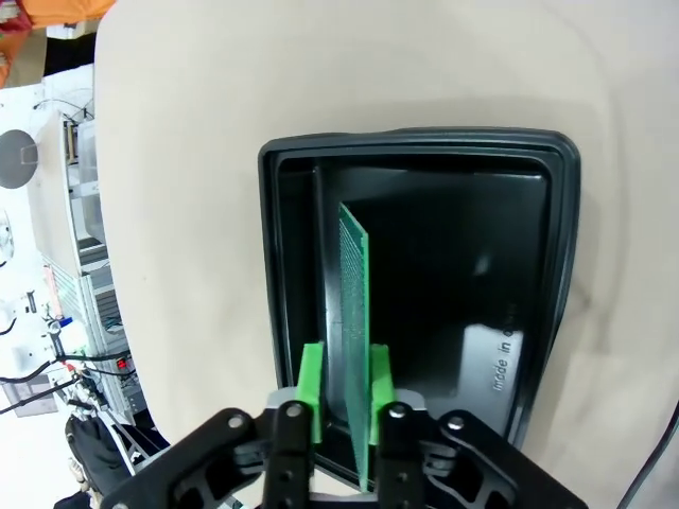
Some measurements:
### Estimate the camera's range to the point at x=33, y=344. Answer in a sentence.
It's roughly 1097 mm from the lens.

### I want to know how far the point at x=573, y=99 is from the camera. Tell me briefly.
Roughly 114 mm.

### How far does the camera sit from the point at x=346, y=86? Answer in a sentence.
It's roughly 172 mm from the lens.

### Distance to the point at x=73, y=41 exceeds distance to the point at x=508, y=97 by how much? Tell me briefly.
Roughly 1302 mm farther from the camera.

### What depth does the camera see the point at x=179, y=321 at? Tell me briefly.
About 342 mm.

### How far does the camera sit from the point at x=623, y=169? Answer in a sentence.
The point at x=623, y=169 sits about 109 mm away.

### need distance the point at x=573, y=99 to the point at x=508, y=97
Tell me briefly.
~27 mm

